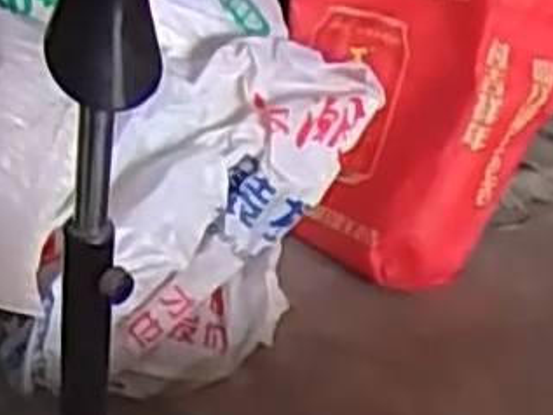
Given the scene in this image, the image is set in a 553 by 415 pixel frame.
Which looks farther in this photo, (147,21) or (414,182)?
(414,182)

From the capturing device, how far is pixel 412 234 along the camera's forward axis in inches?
52.26

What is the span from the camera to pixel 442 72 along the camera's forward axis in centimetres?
129.2

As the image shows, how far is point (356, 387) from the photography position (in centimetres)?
123.4

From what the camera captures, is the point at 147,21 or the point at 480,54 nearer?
the point at 147,21

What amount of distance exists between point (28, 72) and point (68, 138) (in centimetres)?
6.9

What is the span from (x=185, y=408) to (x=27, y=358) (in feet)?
0.562

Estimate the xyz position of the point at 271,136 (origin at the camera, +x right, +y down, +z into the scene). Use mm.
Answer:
(-6, -74, 1201)

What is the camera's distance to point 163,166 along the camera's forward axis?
1150mm

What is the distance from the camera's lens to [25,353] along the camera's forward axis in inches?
45.12

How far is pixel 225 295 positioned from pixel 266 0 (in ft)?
1.063

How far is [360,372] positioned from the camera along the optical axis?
125.1 centimetres

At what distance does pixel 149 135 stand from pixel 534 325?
499 mm

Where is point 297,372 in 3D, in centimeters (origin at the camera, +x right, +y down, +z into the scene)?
(2.2, 17.6, 123.5)

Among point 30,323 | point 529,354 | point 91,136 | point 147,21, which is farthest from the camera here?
point 529,354

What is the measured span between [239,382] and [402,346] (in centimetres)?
19.5

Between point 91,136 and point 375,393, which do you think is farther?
point 375,393

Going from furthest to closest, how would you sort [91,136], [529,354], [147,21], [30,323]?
[529,354] > [30,323] > [91,136] > [147,21]

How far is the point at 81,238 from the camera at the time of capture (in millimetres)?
797

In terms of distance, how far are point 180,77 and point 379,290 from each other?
375 millimetres

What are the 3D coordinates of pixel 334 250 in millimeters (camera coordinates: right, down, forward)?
(67, 50, 1367)

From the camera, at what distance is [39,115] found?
1006 millimetres

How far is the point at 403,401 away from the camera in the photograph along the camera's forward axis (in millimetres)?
1234
